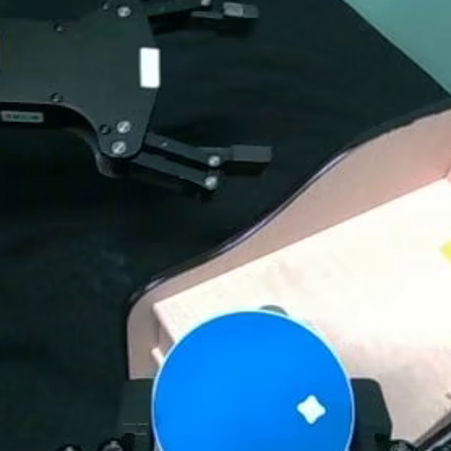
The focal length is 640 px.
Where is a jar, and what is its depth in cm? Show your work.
Pixel: (255, 409)
Edge pixels: (153, 428), (354, 417)
Span in pixels = sqrt((354 - 153)^2 + (428 - 417)^2) = 201 px
Physical span: about 4.6 cm
Distance from the camera = focal length * physical span / span in pixels = 640 * 4.6 / 201 = 14.6 cm
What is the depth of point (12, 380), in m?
0.33
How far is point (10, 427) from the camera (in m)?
0.31
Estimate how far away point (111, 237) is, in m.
0.40
